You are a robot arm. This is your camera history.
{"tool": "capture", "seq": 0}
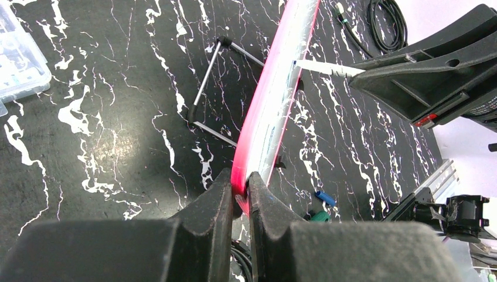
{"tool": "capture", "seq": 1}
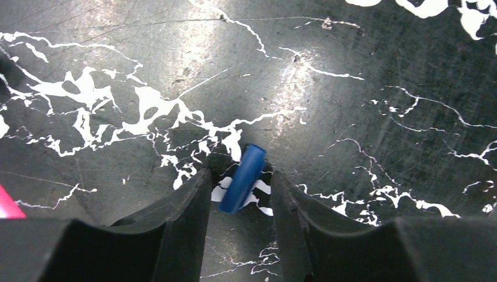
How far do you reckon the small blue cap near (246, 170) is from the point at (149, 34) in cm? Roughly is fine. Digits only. 9
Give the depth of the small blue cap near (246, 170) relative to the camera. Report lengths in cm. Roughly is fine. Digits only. 15
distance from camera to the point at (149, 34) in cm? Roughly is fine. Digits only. 13
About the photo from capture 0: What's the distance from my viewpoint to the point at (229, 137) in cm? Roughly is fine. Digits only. 38
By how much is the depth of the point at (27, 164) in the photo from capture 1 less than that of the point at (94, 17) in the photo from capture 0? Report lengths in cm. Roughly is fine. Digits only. 17
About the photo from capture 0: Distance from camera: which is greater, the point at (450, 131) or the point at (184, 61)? point at (450, 131)
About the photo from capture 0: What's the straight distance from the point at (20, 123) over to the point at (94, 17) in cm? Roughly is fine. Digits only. 15
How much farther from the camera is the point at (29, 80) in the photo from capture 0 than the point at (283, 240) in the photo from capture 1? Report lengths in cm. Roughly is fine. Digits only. 15
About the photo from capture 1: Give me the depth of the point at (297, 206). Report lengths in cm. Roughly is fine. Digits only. 9
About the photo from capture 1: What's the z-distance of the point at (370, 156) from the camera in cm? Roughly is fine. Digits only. 16
